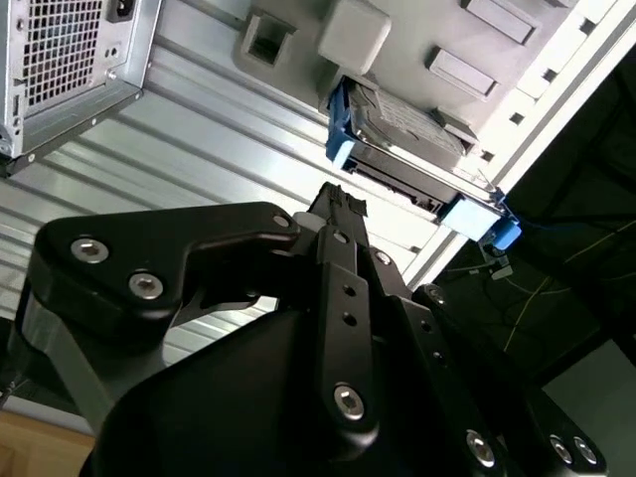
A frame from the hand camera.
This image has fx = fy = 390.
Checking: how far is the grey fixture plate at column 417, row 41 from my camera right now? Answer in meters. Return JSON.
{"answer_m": 0.304}
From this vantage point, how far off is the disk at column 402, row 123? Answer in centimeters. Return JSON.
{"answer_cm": 25.3}
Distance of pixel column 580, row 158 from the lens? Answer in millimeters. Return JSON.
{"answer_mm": 1175}
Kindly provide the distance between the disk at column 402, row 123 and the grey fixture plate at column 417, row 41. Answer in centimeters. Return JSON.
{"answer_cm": 9.7}
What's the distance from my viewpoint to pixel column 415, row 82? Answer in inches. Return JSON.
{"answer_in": 12.6}
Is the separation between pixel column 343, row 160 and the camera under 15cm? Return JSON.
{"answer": false}
